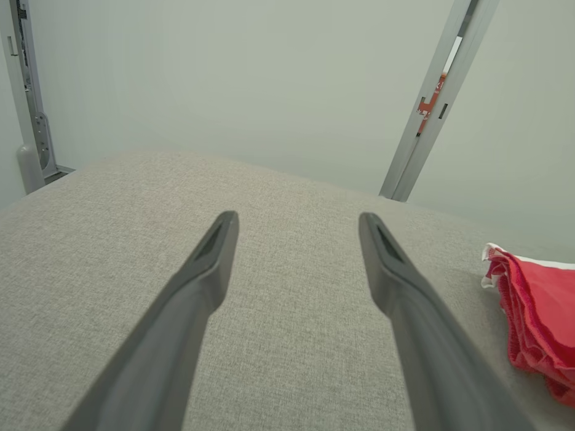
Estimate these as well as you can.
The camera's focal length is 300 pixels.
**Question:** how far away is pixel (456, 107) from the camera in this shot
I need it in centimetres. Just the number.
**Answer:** 66.6

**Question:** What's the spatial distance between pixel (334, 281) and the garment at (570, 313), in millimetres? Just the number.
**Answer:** 194

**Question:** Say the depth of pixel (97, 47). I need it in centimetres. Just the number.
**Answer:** 71.8

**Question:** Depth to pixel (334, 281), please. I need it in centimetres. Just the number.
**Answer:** 28.8

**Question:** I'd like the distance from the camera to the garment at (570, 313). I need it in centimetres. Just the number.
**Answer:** 23.9

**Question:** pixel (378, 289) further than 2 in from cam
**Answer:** yes

